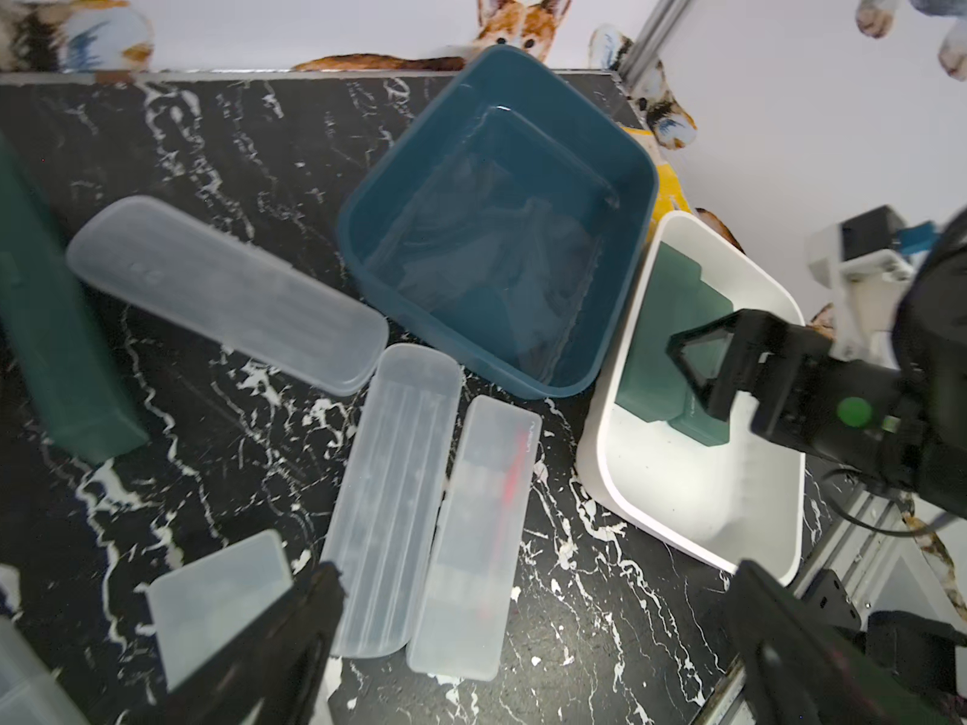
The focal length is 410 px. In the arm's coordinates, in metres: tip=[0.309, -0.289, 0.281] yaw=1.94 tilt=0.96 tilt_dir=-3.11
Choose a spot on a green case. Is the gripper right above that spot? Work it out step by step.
Green case: pixel (78, 394)
Going straight down, the gripper lands at: (392, 557)
Offset right in the picture ≈ -0.184 m
Offset up in the picture ≈ 0.079 m
Picture right, in the arm's axes = (cos(yaw), sin(yaw)) = (cos(1.94), sin(1.94)) = (-0.361, 0.933)
Picture up, in the arm's axes = (-sin(yaw), cos(yaw)) = (-0.933, -0.361)
Move = offset right · picture right + offset up · picture up = -0.184 · (-0.361, 0.933) + 0.079 · (-0.933, -0.361) = (-0.007, -0.200) m
Target = tip + move = (0.309, -0.289) + (-0.007, -0.200) = (0.302, -0.489) m
Distance to move = √((-0.007)² + (-0.200)²) = 0.200 m
Lined up (within 0.02 m)? 0.200 ≥ 0.02, so no
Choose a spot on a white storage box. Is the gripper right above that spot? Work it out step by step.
White storage box: pixel (715, 499)
Going straight down, the gripper lands at: (392, 557)
Offset right in the picture ≈ 0.346 m
Offset up in the picture ≈ 0.052 m
Picture right, in the arm's axes = (cos(yaw), sin(yaw)) = (cos(1.94), sin(1.94)) = (-0.361, 0.933)
Picture up, in the arm's axes = (-sin(yaw), cos(yaw)) = (-0.933, -0.361)
Move = offset right · picture right + offset up · picture up = 0.346 · (-0.361, 0.933) + 0.052 · (-0.933, -0.361) = (-0.173, 0.304) m
Target = tip + move = (0.309, -0.289) + (-0.173, 0.304) = (0.136, 0.015) m
Distance to move = √((-0.173)² + 0.304²) = 0.350 m
Lined up (within 0.02 m)? 0.350 ≥ 0.02, so no
